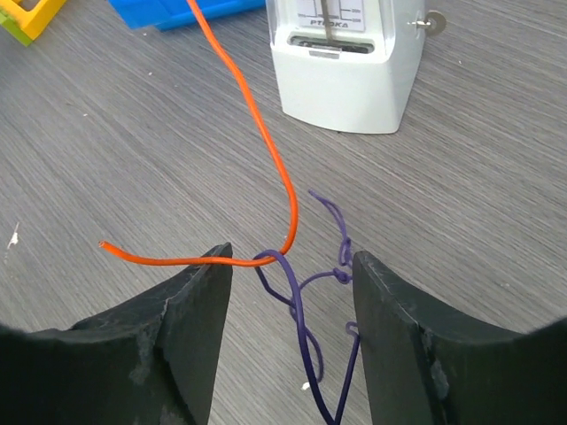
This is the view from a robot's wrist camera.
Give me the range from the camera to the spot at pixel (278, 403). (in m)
The camera is 0.228 m from the spot at pixel (278, 403).
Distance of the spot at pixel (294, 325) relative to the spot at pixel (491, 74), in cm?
~22.6 cm
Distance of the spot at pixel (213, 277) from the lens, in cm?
Depth: 12.3 cm.
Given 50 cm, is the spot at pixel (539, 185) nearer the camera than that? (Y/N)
Y.
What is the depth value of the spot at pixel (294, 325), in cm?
I'd say 24.2 cm.
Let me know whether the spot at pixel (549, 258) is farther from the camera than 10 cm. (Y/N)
Y.
